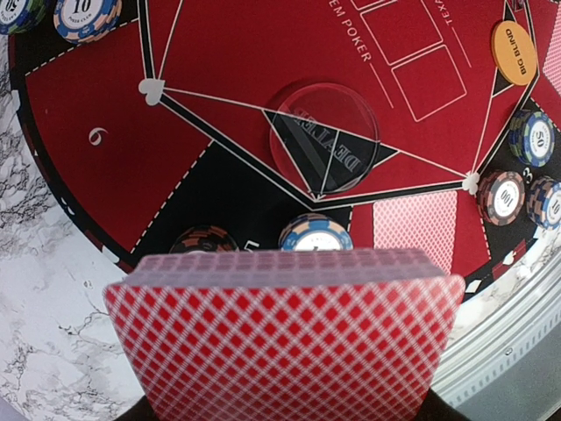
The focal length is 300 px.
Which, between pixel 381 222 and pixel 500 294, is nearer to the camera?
pixel 381 222

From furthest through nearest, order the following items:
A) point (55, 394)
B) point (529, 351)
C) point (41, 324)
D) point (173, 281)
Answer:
point (529, 351) > point (55, 394) > point (41, 324) > point (173, 281)

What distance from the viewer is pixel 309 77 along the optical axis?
0.486 ft

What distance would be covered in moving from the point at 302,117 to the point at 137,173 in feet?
0.324

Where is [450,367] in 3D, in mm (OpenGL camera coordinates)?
(165, -151, -238)

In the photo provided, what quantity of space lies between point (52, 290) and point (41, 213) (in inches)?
2.50

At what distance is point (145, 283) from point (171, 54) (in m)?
0.142

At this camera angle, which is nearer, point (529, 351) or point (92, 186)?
point (92, 186)

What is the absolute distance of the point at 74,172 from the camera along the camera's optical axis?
15.0 centimetres

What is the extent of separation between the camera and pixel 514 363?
0.259 metres

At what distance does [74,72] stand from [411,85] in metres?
0.203

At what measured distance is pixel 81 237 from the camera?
0.165 meters

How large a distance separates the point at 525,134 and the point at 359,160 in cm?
12.5

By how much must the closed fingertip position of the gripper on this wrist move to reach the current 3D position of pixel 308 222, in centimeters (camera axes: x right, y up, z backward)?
(1.0, 5.0, -6.0)

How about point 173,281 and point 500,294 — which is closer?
point 173,281

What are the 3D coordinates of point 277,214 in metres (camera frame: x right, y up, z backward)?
(-0.005, 0.001, -0.170)

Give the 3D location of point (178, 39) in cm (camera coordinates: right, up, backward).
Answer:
(-5.9, 9.6, -13.5)

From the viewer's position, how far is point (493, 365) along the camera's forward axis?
0.824 ft

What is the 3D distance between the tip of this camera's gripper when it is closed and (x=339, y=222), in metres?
0.101

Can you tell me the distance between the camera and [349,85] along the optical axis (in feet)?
0.495

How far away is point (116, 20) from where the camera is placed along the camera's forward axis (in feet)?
0.409

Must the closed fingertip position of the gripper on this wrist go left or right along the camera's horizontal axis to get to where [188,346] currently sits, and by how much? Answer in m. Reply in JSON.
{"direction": "left", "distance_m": 0.018}

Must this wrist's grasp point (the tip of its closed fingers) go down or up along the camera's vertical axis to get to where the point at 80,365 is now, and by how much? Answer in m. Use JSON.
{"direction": "down", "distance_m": 0.081}

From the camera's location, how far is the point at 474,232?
0.615 ft

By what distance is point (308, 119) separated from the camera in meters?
0.151

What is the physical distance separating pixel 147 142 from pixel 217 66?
0.057m

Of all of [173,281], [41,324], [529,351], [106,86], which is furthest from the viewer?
[529,351]
